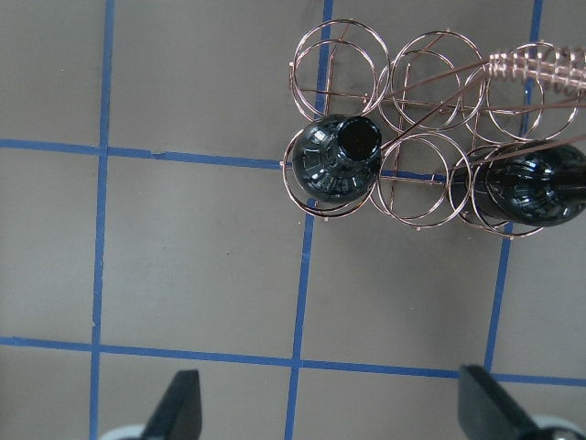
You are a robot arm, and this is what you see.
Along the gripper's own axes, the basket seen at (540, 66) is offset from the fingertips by 3.5 in to the right, 4.8 in up and 1.0 in forward.
